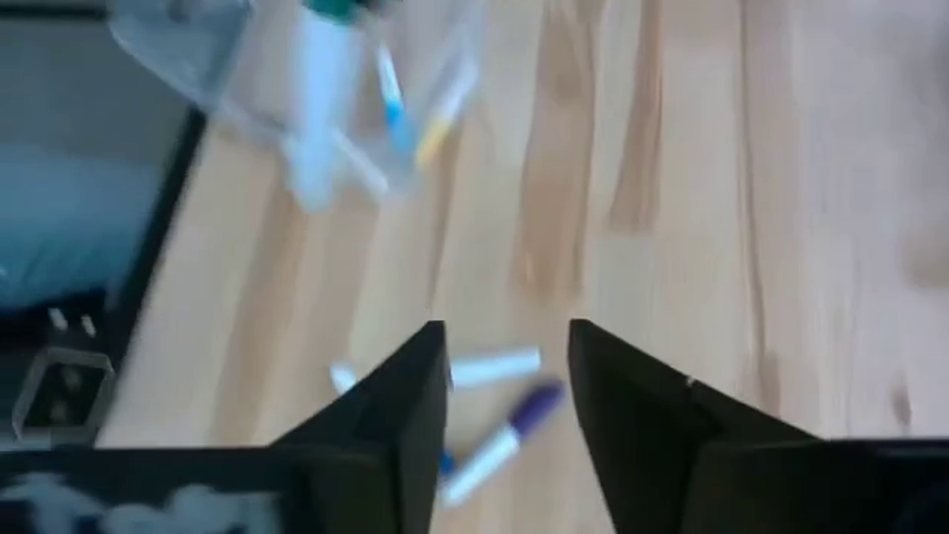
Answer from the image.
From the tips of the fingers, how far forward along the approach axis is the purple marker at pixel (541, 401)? 127 millimeters more.
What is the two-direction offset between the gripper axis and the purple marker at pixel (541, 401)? Go 28 millimeters right and 108 millimeters down.
